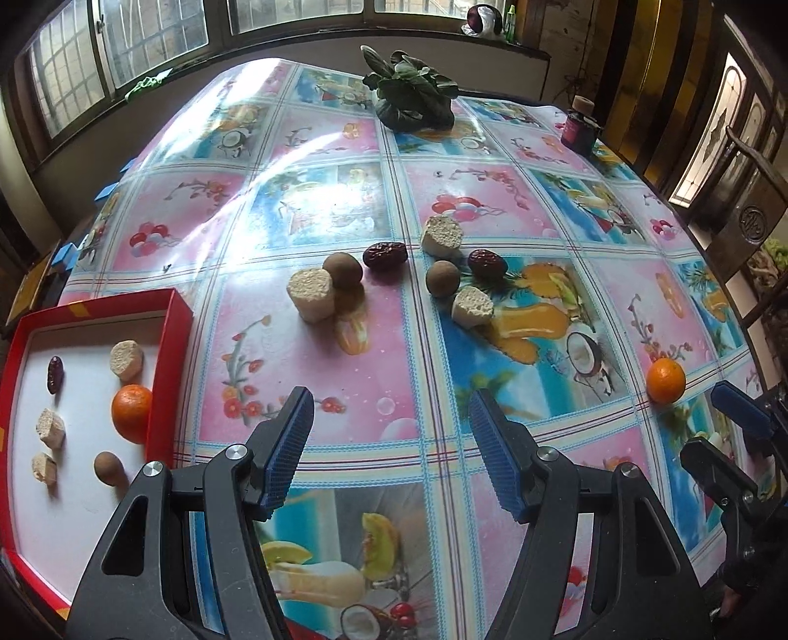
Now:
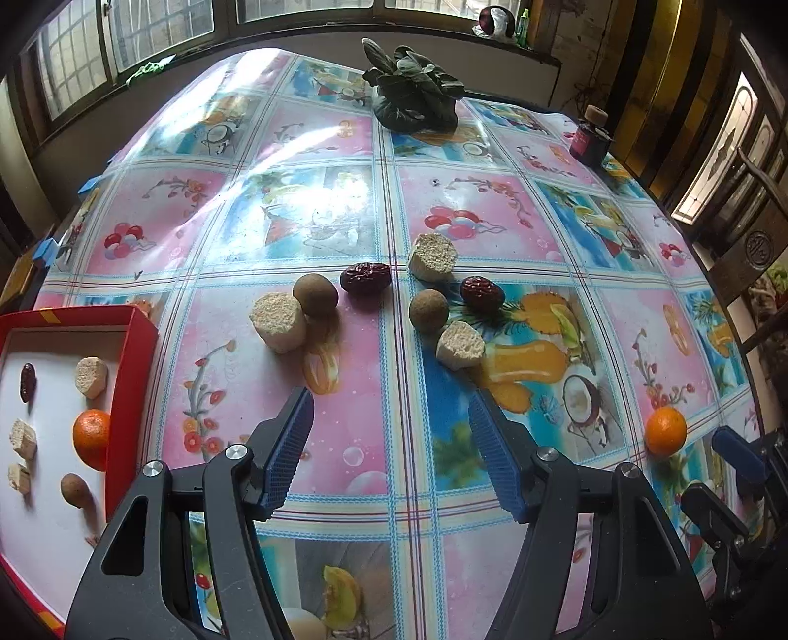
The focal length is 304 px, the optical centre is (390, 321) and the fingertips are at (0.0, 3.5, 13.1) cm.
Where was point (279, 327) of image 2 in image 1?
[315, 294]
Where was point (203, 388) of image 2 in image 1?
[241, 359]
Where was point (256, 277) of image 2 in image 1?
[284, 261]
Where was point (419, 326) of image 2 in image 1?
[435, 293]
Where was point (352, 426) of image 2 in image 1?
[383, 379]
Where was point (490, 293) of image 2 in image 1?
[494, 262]
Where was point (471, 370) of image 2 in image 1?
[483, 328]
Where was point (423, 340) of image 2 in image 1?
[439, 305]
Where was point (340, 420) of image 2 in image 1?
[371, 375]
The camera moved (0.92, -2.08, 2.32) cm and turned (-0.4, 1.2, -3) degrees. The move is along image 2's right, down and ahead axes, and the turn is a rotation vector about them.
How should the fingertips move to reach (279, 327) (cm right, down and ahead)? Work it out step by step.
Same point in image 1: (315, 294)
Lens distortion: small
Corrected for the turn = (315, 294) rotated by (0.4, -1.2, 3) degrees = (310, 288)
Shift in y = 288 - 327 = -39 px
Pixels from centre = 288 - 321 = -33 px
Depth = (focal length * move down - pixels from centre * move ahead) / shift = (304 * (-2.08) - (-33) * 2.32) / (-39) = (-632.32 - (-76.56)) / (-39) = -555.76 / (-39) = 14.3 cm
Right of the camera ≈ -5.4 cm
Down from the camera ≈ 0.3 cm
Offset = (right, down, depth) - fingertips = (-5.4, 0.3, 14.3) - (0.0, 3.5, 13.1) = (-5.4, -3.2, 1.2) cm
Between the fingers? no
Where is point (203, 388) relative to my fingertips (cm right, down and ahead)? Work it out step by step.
Same point in image 1: (241, 359)
Lens distortion: too large to triangulate
Depth by eye ≈ 14.4 cm
Right of the camera ≈ -10.5 cm
Down from the camera ≈ 3.7 cm
Offset = (right, down, depth) - fingertips = (-10.5, 3.7, 14.4) - (0.0, 3.5, 13.1) = (-10.5, 0.2, 1.3) cm
Between the fingers? no
